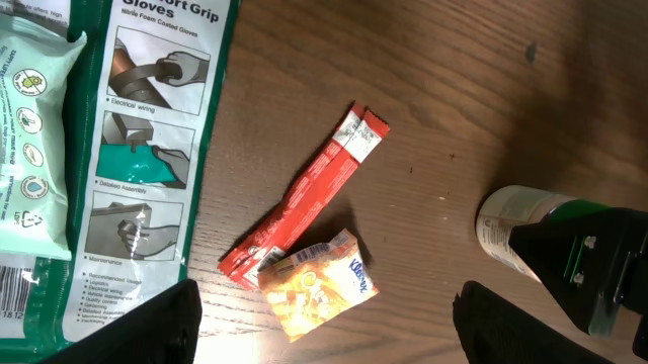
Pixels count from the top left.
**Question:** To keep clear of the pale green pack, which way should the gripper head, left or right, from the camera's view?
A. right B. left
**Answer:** A

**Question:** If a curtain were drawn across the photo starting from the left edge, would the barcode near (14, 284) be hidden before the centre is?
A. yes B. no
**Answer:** A

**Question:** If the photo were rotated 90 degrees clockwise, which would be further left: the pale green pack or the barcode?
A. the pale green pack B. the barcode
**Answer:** B

